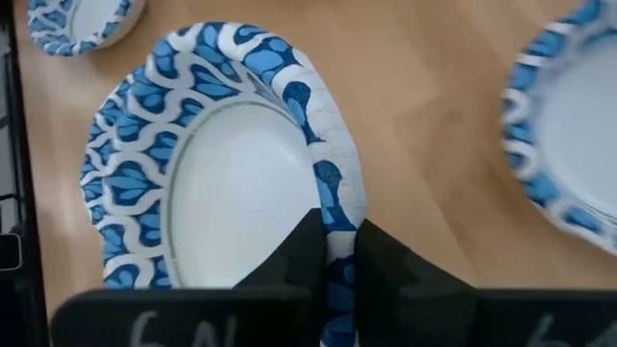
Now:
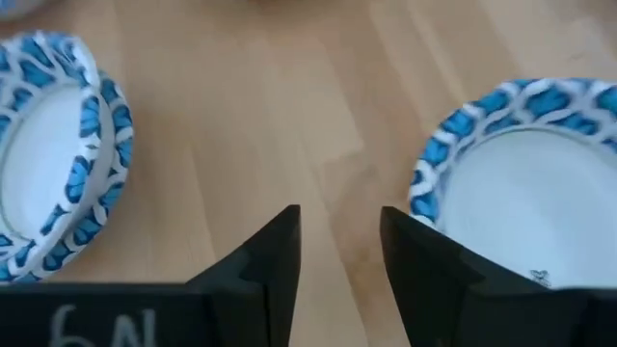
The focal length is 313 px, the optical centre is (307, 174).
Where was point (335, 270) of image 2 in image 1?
[430, 211]
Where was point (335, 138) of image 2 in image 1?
[412, 87]
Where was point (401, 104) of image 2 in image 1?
[476, 42]
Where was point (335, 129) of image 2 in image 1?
[411, 79]
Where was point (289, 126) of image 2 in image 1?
[364, 85]
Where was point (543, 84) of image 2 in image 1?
out of view
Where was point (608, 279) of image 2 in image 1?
out of view
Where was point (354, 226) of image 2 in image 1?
[443, 167]
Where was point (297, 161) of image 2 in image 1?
[377, 115]
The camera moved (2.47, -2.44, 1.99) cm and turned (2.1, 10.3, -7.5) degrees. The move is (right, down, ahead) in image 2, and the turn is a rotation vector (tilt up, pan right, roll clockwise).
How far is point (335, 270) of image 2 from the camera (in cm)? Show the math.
In image 1: (430, 211)
Lens distortion: small
Without the rotation = (430, 211) rotated by (-2.1, -10.3, 7.5) degrees = (363, 232)
Shift in y = 232 − 270 = -38 px
Pixels from centre = 232 − 174 = 58 px
Depth = (focal length × move down − pixels from centre × move ahead) ÷ shift = (313 × (-2.44) − 58 × 1.99) ÷ (-38) = (-763.72 − 115.42) ÷ (-38) = -879.14 ÷ (-38) = 23.1 cm
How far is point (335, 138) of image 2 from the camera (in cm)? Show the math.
In image 1: (412, 87)
Lens distortion: small
Without the rotation = (412, 87) rotated by (-2.1, -10.3, 7.5) degrees = (361, 113)
Shift in x = 361 − 335 = 26 px
Pixels from centre = 361 − 307 = 54 px
Depth = (focal length × move right − pixels from centre × move ahead) ÷ shift = (313 × 2.47 − 54 × 1.99) ÷ 26 = (773.11 − 107.46) ÷ 26 = 665.65 ÷ 26 = 25.6 cm
